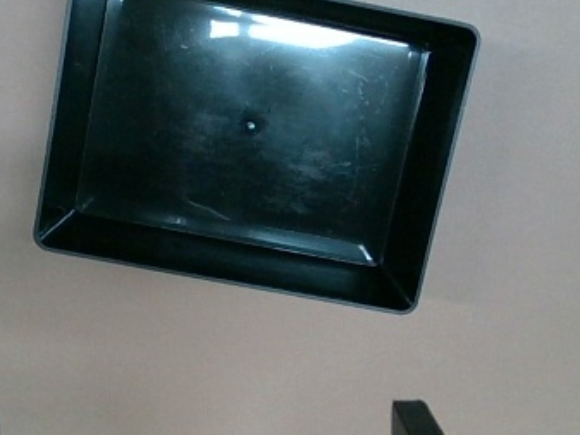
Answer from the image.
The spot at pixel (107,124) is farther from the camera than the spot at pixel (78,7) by 9.1 cm.
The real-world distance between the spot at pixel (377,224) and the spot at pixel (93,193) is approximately 27.8 cm.
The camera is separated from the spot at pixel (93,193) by 63.4 cm.
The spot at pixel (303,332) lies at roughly 68.1 cm from the camera.
